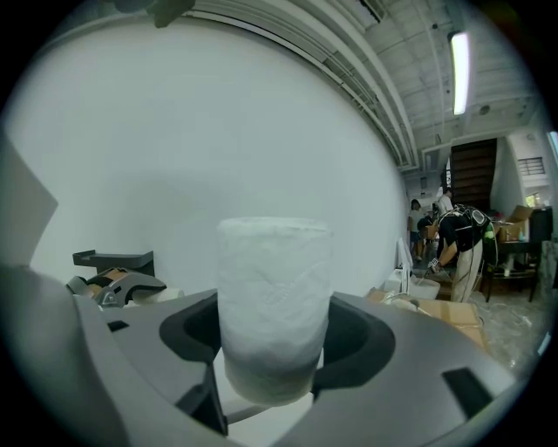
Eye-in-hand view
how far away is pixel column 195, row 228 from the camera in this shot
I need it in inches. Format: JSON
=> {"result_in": 12.1}
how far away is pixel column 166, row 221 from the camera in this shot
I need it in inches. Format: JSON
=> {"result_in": 10.5}
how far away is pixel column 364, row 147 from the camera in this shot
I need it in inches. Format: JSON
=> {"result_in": 39.0}
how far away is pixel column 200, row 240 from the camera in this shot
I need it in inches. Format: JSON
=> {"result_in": 12.2}
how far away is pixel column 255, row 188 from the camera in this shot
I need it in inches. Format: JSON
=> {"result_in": 16.0}
